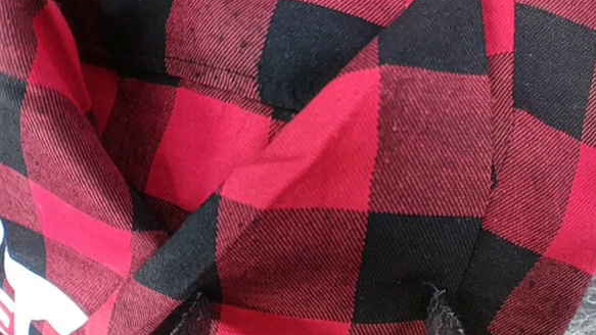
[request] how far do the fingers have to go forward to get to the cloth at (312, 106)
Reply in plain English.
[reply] The axial distance from the jaws to the cloth at (312, 106) is 1.8 centimeters.
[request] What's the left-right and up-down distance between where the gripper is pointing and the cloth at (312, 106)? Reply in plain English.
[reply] Depth aside, aligning with the cloth at (312, 106) needs a move of 0.2 centimeters left and 5.6 centimeters up.
